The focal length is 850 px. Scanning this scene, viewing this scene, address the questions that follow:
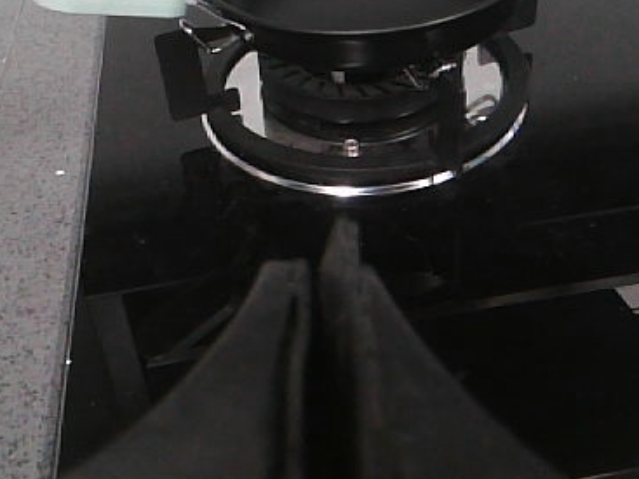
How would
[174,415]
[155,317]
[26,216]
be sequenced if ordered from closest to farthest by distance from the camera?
[174,415] → [155,317] → [26,216]

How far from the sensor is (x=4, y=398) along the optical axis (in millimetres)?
340

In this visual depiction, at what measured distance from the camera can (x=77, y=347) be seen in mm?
351

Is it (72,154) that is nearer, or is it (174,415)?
(174,415)

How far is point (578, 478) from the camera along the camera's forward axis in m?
0.29

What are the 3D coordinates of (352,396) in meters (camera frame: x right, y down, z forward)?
(0.003, 0.016, 0.092)

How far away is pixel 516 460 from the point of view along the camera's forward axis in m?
0.07

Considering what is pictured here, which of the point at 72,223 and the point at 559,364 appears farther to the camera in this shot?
the point at 72,223

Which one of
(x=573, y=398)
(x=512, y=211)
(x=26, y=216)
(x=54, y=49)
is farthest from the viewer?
(x=54, y=49)

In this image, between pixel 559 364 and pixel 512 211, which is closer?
pixel 559 364

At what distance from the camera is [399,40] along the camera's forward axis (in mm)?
348

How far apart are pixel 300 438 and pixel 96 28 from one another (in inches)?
20.08

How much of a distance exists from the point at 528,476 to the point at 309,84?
35.8 cm

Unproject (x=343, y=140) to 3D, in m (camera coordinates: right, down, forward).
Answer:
(0.012, -0.048, 0.414)

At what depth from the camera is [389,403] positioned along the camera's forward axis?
0.08 meters

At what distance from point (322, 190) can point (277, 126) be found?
0.05m

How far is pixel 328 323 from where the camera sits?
0.355 ft

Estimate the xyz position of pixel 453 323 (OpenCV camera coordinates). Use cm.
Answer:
(5.3, 3.3, 34.4)

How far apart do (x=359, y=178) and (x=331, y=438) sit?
0.994 feet

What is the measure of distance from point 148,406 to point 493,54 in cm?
26.9

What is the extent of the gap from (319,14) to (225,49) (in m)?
0.05

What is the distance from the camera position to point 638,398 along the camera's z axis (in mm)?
314

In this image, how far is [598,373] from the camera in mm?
322
